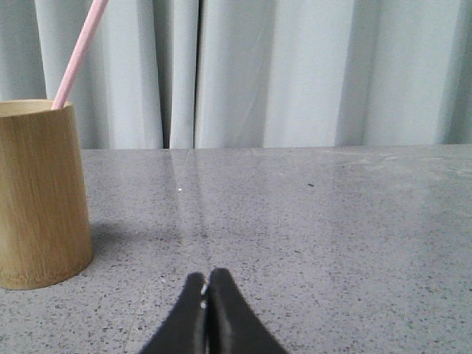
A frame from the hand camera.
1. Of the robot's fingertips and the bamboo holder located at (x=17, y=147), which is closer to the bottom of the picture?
The robot's fingertips.
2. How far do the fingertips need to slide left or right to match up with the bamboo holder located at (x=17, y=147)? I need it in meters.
0.128 meters left.
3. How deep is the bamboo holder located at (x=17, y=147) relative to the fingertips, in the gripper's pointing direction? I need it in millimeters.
162 millimeters.
